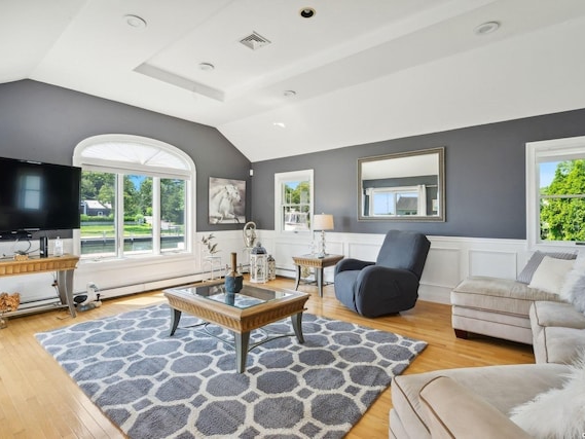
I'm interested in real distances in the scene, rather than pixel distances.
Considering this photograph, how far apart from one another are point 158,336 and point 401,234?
318 cm

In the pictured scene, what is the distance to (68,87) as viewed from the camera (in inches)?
162

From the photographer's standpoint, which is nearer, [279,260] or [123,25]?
[123,25]

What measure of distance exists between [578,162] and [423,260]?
2.05 m

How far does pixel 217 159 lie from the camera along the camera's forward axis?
6.01 meters

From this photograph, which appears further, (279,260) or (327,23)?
(279,260)

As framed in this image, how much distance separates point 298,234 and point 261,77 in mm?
2955

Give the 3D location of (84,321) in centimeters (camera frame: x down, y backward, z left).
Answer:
(117, -358, 238)

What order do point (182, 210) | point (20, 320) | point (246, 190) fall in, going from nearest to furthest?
1. point (20, 320)
2. point (182, 210)
3. point (246, 190)

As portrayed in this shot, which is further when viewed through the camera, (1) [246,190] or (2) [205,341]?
(1) [246,190]

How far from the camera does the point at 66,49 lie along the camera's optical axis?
3.11m

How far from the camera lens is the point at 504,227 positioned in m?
3.91

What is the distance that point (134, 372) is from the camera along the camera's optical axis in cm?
238

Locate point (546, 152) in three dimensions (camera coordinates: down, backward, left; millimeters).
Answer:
(-789, -3696, -2997)

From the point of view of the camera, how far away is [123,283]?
4.67 meters

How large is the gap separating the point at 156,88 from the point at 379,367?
417 centimetres

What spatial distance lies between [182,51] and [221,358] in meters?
3.15

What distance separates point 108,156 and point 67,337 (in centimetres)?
263

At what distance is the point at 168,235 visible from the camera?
17.6 feet

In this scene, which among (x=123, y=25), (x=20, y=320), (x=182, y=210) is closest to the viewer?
(x=123, y=25)

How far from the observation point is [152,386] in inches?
86.6

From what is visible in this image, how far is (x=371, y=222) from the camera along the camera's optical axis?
5053 millimetres

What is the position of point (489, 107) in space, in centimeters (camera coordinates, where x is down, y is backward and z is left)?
(-136, -380, -240)
